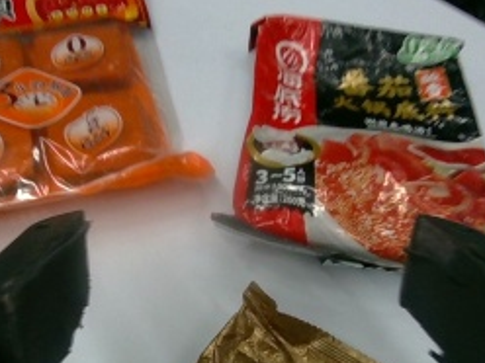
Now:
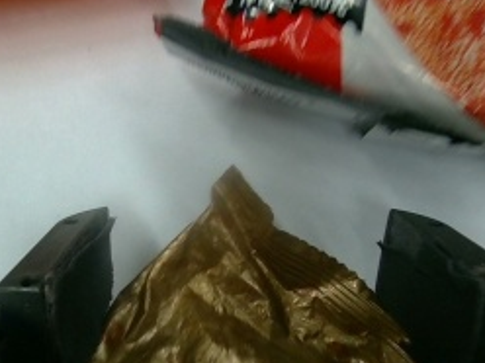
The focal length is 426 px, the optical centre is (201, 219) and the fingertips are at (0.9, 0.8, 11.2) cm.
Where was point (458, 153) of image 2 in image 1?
[369, 272]
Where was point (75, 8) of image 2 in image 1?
[150, 195]
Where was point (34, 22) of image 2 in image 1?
[128, 205]
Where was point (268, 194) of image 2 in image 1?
[273, 297]
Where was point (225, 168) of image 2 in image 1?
[249, 282]
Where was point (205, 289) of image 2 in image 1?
[247, 349]
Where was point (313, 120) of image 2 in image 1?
[295, 256]
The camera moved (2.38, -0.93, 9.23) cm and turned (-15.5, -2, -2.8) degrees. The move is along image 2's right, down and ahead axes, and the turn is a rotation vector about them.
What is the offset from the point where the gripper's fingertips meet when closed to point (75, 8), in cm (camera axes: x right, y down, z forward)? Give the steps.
Same point in image 1: (150, 195)
Lens distortion: small
Corrected for the turn = (150, 195) rotated by (15.5, 2, 2.8) degrees = (167, 73)
Parallax in x = 167 − 75 = 92 px
Pixels from centre = 167 − 201 = -34 px
Depth = (focal length × move right − pixels from centre × move ahead) ÷ parallax = (426 × 2.38 − (-34) × 9.23) ÷ 92 = (1013.88 − (-313.82)) ÷ 92 = 1327.7 ÷ 92 = 14.4 cm
Right of the camera = (x − centre x) × depth ÷ focal length = (75 − 201) × 14.4 ÷ 426 = -4.3 cm
Down from the camera = (y − centre y) × depth ÷ focal length = (8 − 219) × 14.4 ÷ 426 = -7.1 cm
From the fingertips = (right, down, depth) − fingertips = (-4.3, -7.1, 14.4) − (0.9, 0.8, 11.2) = (-5.2, -7.9, 3.2) cm
If I closed now, would that point be between the fingertips? no
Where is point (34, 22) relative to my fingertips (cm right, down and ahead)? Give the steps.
Same point in image 1: (128, 205)
Lens distortion: small
Corrected for the turn = (128, 205) rotated by (15.5, 2, 2.8) degrees = (144, 83)
Parallax in x = 144 − 34 = 110 px
Pixels from centre = 144 − 201 = -57 px
Depth = (focal length × move right − pixels from centre × move ahead) ÷ parallax = (426 × 2.38 − (-57) × 9.23) ÷ 110 = (1013.88 − (-526.11)) ÷ 110 = 1539.99 ÷ 110 = 14.0 cm
Right of the camera = (x − centre x) × depth ÷ focal length = (34 − 201) × 14.0 ÷ 426 = -5.5 cm
Down from the camera = (y − centre y) × depth ÷ focal length = (22 − 219) × 14.0 ÷ 426 = -6.5 cm
From the fingertips = (right, down, depth) − fingertips = (-5.5, -6.5, 14.0) − (0.9, 0.8, 11.2) = (-6.4, -7.3, 2.8) cm
If I closed now, would that point be between the fingertips? no
